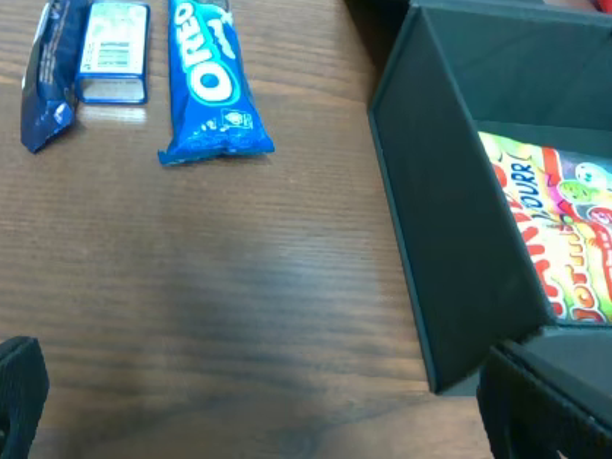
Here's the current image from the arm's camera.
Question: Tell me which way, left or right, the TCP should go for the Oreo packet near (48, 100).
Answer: left

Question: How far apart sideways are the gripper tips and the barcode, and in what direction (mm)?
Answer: 86 left

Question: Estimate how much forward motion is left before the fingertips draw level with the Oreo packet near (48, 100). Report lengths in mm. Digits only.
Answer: 170

